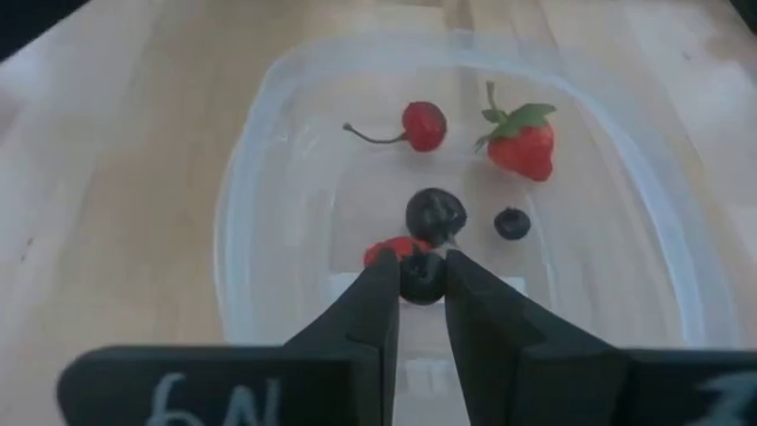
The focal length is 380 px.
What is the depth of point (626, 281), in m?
0.175
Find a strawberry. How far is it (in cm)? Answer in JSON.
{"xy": [522, 140], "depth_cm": 18.8}
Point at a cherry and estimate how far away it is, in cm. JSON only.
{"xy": [422, 123], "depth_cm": 19.3}
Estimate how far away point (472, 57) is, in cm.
24.0
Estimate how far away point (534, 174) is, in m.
0.193
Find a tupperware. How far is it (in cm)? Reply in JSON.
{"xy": [284, 176], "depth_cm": 18.8}
